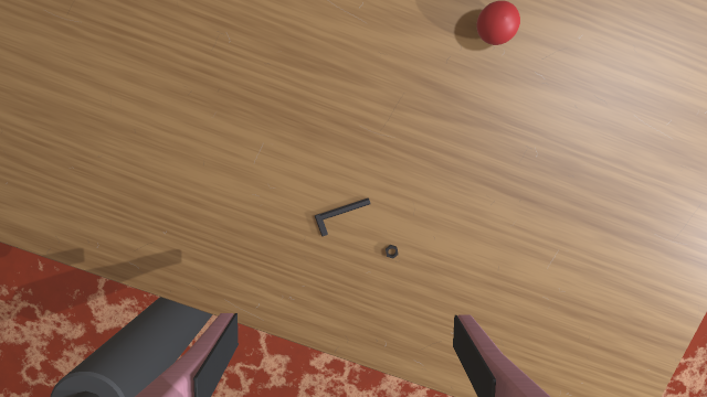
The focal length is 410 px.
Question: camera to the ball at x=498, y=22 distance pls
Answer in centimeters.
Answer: 38.2

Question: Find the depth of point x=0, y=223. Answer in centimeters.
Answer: 45.9

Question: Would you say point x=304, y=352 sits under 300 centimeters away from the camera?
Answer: yes

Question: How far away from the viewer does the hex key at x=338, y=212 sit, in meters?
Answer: 0.445

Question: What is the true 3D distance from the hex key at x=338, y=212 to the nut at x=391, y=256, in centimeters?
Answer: 7.6

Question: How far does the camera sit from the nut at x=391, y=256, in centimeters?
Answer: 45.2

